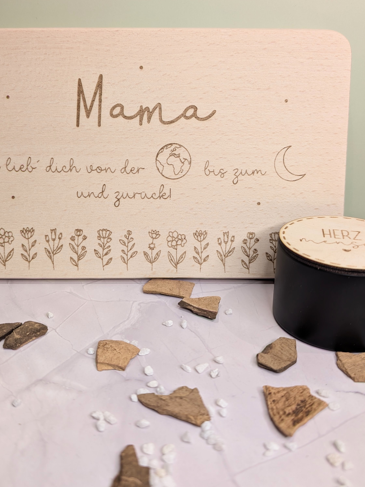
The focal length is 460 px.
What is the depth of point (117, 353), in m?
0.210
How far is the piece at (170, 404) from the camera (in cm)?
18.4
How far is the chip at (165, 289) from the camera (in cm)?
26.8
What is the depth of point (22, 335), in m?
0.222
